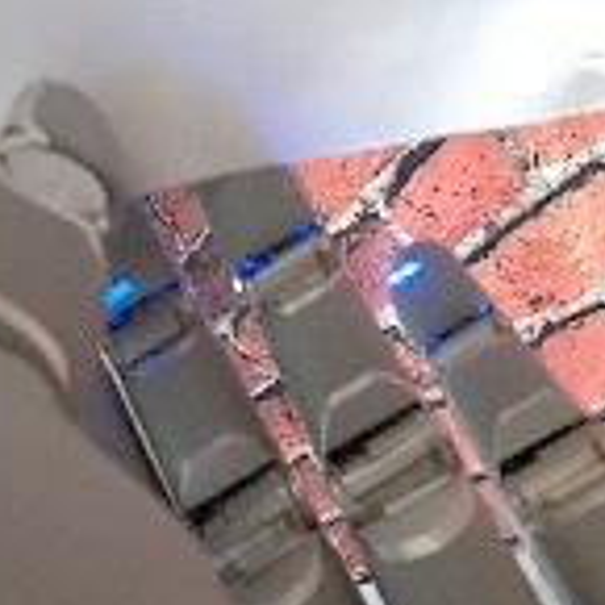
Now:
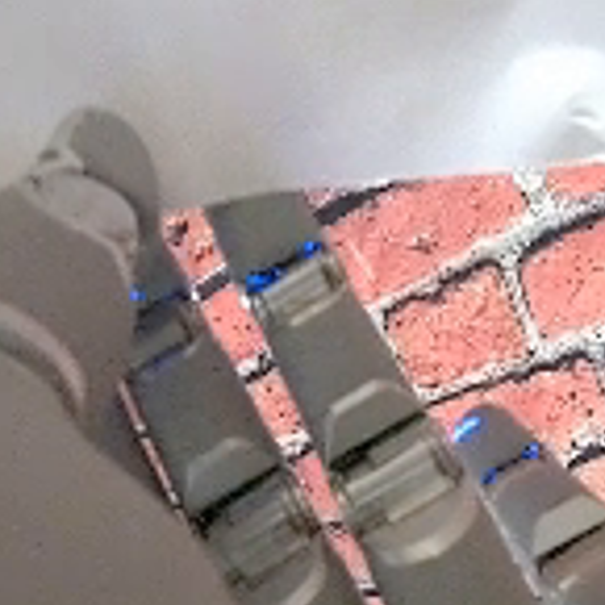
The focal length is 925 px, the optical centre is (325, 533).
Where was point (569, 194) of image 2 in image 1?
out of view
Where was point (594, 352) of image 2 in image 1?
out of view
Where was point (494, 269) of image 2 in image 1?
out of view
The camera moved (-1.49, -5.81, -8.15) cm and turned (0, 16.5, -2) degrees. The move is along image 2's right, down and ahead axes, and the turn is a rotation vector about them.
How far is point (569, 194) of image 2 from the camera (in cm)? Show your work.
Match in image 1: out of view, so can't triangulate
Depth by eye ≈ 51.7 cm
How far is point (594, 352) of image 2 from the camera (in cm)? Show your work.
Match in image 1: out of view, so can't triangulate
Depth by eye ≈ 56.2 cm
